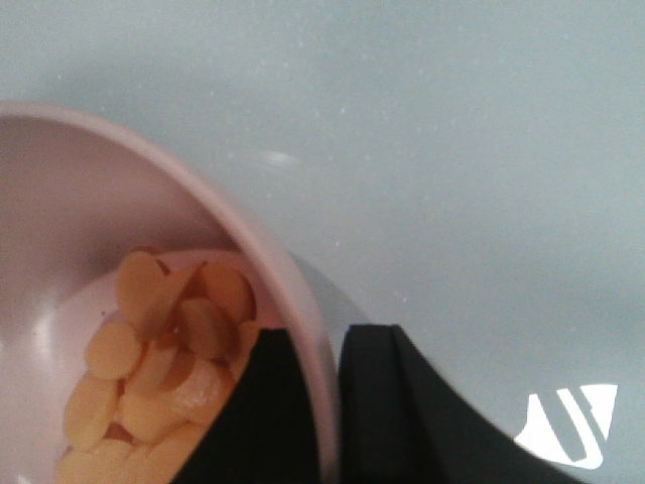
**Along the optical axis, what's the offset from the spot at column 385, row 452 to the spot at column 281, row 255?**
about 0.064 meters

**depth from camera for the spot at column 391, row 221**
about 0.143 meters

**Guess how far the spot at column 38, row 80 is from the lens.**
about 0.165 meters

